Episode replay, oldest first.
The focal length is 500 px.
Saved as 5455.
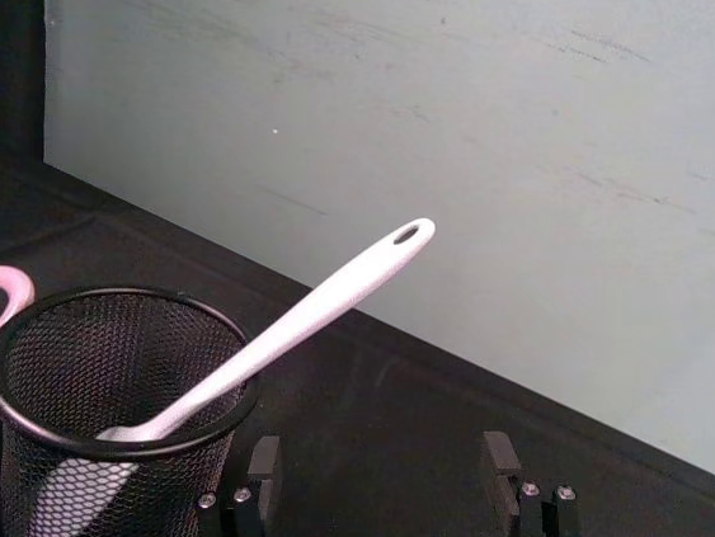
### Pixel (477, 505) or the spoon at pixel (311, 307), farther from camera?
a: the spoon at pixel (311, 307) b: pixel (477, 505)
b

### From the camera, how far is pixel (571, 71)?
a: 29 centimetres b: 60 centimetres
b

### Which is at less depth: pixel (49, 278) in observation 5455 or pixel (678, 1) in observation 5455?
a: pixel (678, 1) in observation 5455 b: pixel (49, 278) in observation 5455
b

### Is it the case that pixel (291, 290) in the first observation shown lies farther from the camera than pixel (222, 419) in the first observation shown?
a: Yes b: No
a

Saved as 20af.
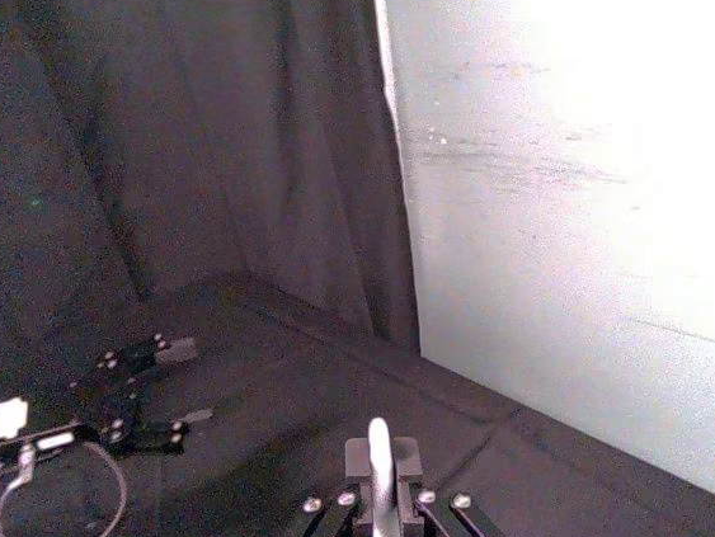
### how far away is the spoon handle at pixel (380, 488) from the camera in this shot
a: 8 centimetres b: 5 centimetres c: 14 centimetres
c

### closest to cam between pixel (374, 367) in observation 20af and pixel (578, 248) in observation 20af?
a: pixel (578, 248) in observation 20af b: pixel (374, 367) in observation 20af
b

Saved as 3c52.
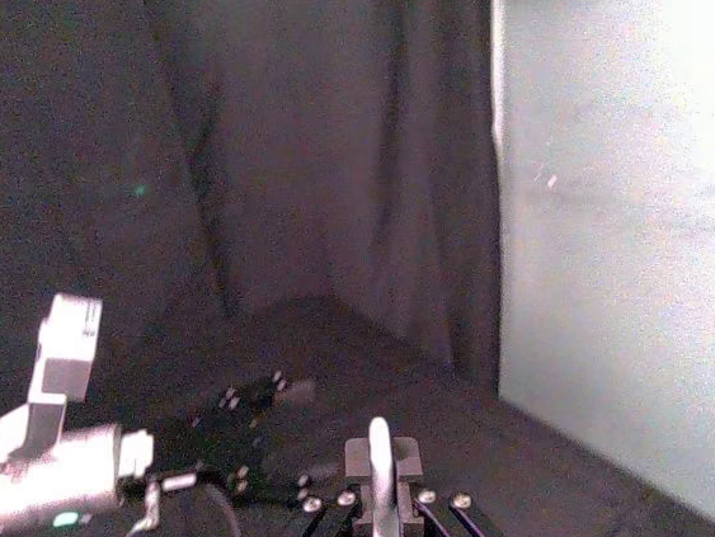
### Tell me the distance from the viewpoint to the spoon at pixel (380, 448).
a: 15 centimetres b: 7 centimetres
a

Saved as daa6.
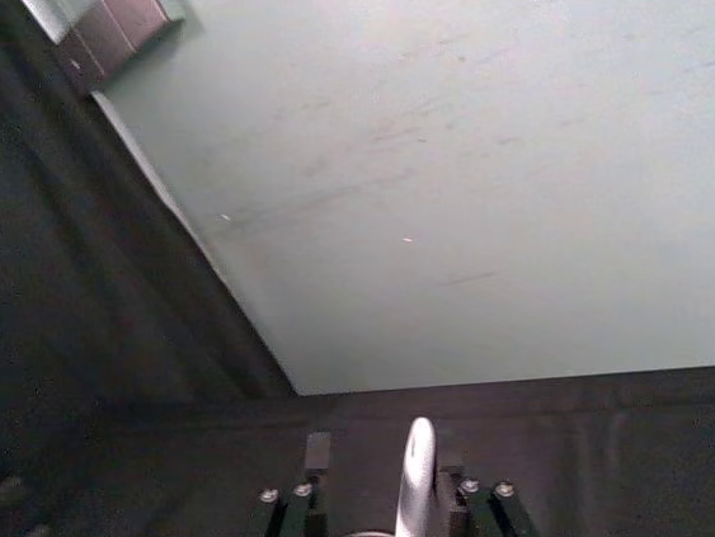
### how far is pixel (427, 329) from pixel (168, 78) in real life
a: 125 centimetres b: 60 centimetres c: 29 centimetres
b

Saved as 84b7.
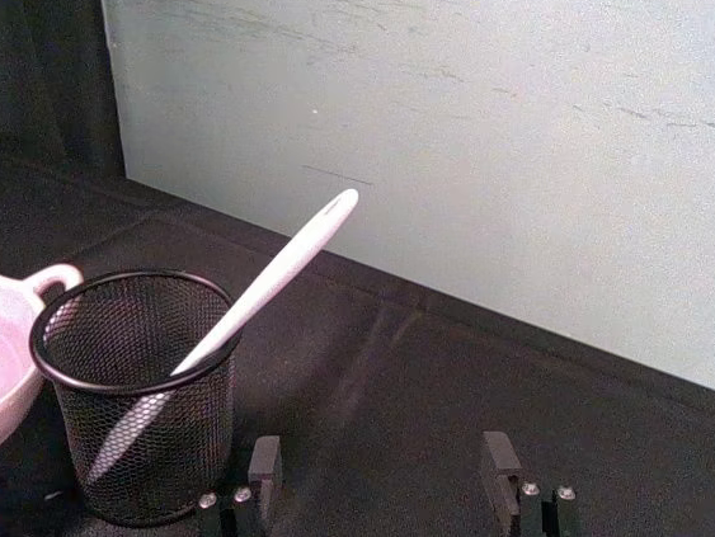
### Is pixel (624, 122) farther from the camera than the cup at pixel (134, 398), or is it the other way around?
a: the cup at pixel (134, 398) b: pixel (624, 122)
b

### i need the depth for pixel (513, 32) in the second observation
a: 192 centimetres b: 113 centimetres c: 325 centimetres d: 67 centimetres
d

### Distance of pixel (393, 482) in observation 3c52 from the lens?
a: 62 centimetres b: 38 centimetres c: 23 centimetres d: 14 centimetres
d

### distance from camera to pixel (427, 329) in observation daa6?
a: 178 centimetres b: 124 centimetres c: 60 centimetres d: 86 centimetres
d

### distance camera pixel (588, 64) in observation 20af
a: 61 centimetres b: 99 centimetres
a

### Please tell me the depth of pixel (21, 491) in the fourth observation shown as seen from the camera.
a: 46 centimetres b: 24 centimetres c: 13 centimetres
a

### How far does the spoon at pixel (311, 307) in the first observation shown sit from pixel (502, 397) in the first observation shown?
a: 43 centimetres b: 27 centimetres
b

